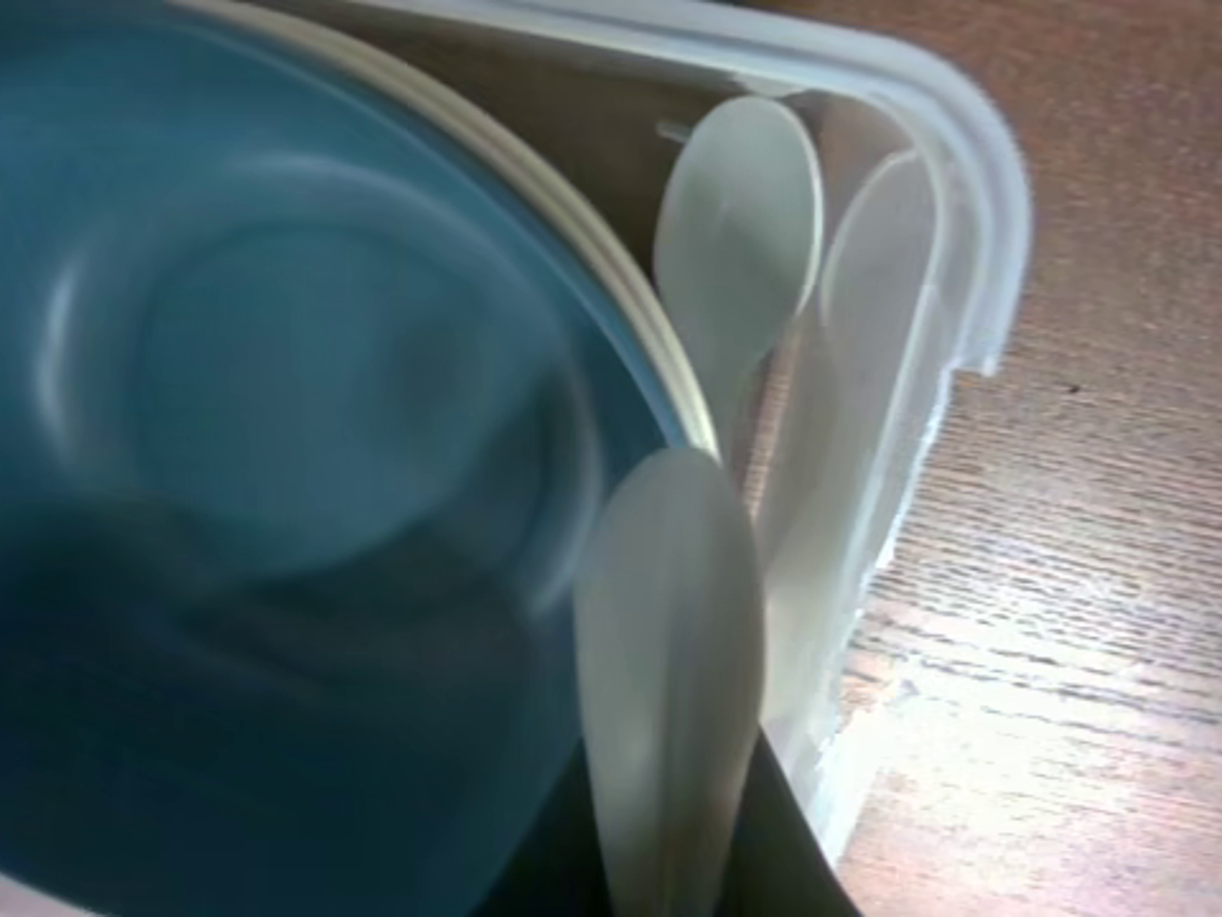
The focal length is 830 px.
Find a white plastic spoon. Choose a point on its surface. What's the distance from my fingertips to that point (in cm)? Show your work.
Where the fingertips would meet: pixel (642, 759), depth ≈ 9.5 cm
White plastic spoon: pixel (739, 217), depth ≈ 16.5 cm
Forward = object depth - fingertip depth = 16.5 - 9.5 = 7.0 cm
Right of the fingertips ≈ 1.9 cm
Down from the fingertips ≈ -8.2 cm
Distance = sqrt(forward^2 + right^2 + down^2) = sqrt(7.0^2 + 1.9^2 + (-8.2)^2) = 10.9 cm
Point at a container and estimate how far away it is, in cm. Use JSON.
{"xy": [596, 75], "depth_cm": 17.0}
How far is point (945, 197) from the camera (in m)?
0.173
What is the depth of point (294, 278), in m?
0.177
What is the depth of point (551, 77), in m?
0.172
